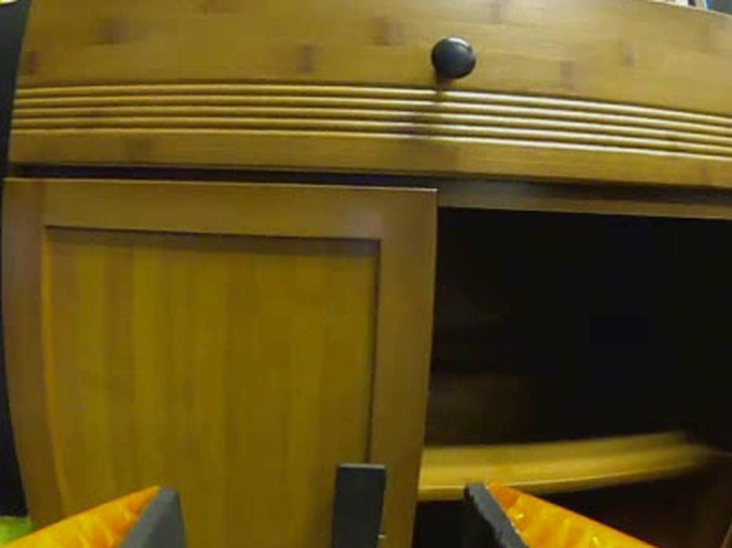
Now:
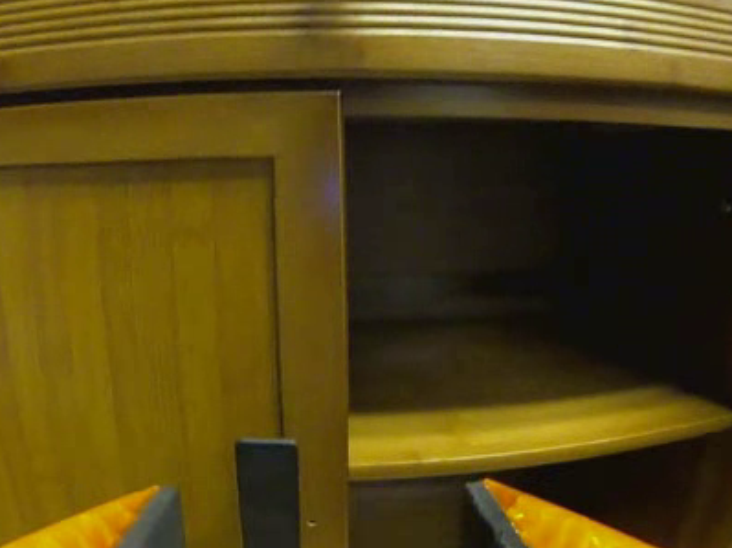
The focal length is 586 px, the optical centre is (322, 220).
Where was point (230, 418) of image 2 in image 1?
[325, 451]
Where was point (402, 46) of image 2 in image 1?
[489, 153]
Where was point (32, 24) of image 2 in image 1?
[172, 108]
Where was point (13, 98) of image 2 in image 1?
[154, 171]
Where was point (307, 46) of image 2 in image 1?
[413, 149]
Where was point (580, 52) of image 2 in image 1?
[632, 159]
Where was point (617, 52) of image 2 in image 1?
[661, 159]
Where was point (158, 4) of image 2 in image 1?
[288, 102]
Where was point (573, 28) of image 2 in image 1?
[627, 139]
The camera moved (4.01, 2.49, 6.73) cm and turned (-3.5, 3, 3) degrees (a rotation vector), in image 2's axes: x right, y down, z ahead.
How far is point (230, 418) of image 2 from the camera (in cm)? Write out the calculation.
Match in image 1: (325, 451)
Lens distortion: too large to triangulate
Depth by eye ~ 29.1 cm
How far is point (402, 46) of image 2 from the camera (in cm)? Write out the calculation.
Match in image 1: (489, 153)
Lens distortion: too large to triangulate
Depth by eye ~ 27.7 cm
